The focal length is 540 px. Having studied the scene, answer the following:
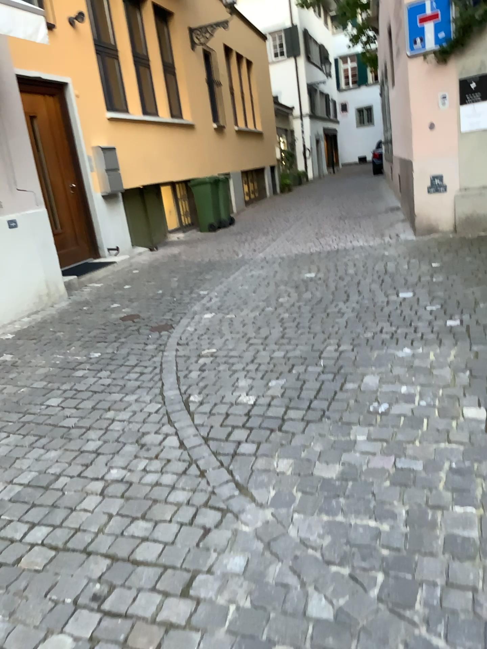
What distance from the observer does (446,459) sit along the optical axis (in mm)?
2260

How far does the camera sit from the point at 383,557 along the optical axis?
1.80 meters

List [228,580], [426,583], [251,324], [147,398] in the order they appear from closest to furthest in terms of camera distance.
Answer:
[426,583], [228,580], [147,398], [251,324]

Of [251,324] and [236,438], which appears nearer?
[236,438]

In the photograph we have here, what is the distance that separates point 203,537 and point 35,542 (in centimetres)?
65

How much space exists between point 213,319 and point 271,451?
217cm

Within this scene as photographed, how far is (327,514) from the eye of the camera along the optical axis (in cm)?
204

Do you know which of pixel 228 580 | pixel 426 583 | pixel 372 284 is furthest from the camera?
pixel 372 284

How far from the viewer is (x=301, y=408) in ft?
9.42

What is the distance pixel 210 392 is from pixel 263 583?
60.5 inches

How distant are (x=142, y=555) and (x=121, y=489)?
1.51 feet

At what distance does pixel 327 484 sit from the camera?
2219mm

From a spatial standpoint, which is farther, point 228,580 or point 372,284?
point 372,284

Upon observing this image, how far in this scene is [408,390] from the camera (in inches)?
113

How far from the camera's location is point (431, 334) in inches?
139

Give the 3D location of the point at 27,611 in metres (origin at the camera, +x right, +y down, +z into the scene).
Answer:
(-0.69, 0.95, 1.75)

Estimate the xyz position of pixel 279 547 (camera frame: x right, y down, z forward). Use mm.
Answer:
(129, 813, 1905)

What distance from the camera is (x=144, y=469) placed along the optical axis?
2502 mm

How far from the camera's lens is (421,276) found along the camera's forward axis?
4871 mm

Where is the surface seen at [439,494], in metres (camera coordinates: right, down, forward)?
(0.75, 0.68, 2.06)

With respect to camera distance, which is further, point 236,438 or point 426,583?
point 236,438

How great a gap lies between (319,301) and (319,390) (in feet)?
5.62

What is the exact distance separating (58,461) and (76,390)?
897mm
